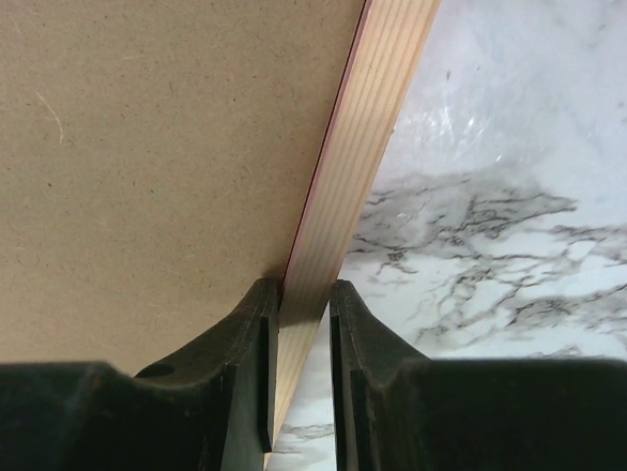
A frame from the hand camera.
Pixel (98, 100) vs pixel (278, 275), which is nearer the lens? pixel (98, 100)
What's the distance to pixel (358, 231) from the camera position (cm)? Digits only. 15.6
As seen in the photo, which lies farther from the camera: pixel (289, 76) or pixel (246, 363)? pixel (289, 76)
What distance separates pixel (48, 11) from the camera (cm)? Digits only. 11.2
Along the viewing direction, how far away is pixel (203, 107) (cm)? Digits only. 12.4
Find the real distance, not the image one, between pixel (98, 100) and pixel (246, 363). Measure in cm. Digits only. 9.0
